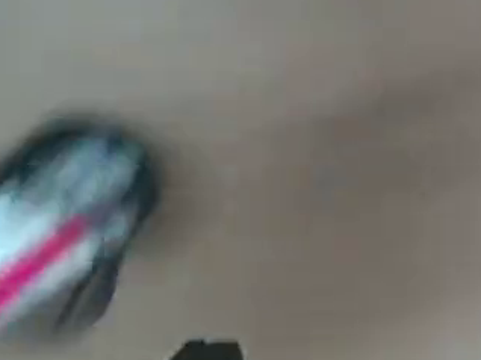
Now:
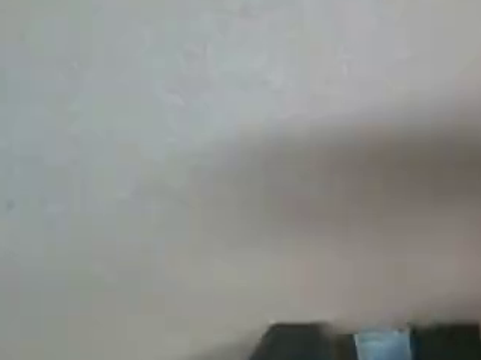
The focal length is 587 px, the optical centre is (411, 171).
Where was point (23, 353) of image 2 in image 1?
out of view
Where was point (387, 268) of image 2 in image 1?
out of view
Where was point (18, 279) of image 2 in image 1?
out of view
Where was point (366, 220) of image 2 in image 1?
out of view
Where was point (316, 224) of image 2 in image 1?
out of view
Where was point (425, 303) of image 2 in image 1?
out of view
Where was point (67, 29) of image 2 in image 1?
out of view
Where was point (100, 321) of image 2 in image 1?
out of view
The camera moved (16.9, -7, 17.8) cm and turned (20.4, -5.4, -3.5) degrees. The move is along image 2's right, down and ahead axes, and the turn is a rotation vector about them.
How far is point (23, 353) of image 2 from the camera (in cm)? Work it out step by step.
Same point in image 1: out of view, so can't triangulate
Estimated depth ≈ 16.6 cm
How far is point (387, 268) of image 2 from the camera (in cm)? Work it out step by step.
Same point in image 1: out of view, so can't triangulate
Estimated depth ≈ 16.4 cm
